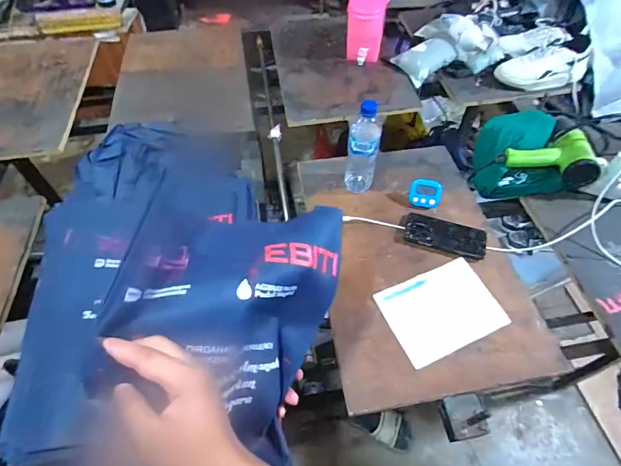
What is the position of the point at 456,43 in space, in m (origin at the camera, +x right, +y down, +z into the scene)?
(0.469, -0.604, 1.177)

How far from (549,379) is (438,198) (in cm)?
110.3

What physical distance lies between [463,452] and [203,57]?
1.712 meters

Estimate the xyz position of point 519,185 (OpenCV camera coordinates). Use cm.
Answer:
(50.5, -11.3, 88.3)

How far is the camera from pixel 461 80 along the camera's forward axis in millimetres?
1198

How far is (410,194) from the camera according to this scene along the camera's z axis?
0.862 m

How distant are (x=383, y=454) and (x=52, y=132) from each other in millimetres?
1601

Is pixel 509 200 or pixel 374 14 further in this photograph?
pixel 374 14

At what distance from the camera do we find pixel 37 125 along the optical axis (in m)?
1.131

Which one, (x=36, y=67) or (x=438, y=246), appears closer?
(x=438, y=246)

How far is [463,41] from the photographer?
46.19 inches

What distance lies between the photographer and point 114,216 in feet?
2.310

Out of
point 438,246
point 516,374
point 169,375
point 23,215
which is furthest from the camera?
point 516,374

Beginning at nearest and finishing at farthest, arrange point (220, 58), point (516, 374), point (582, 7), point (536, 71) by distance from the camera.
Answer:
point (536, 71) < point (220, 58) < point (516, 374) < point (582, 7)

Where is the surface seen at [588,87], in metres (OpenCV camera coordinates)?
(1.468, -0.766, 1.922)

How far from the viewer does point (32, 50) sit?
1.350 meters

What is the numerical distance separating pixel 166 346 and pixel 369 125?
0.630 metres

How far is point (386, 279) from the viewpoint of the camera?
2.520 ft

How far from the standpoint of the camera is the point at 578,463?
4.447 feet

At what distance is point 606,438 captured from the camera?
1.388 meters

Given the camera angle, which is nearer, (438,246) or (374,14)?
(438,246)

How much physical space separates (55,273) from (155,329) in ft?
1.379

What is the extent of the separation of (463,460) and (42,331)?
1.462 metres
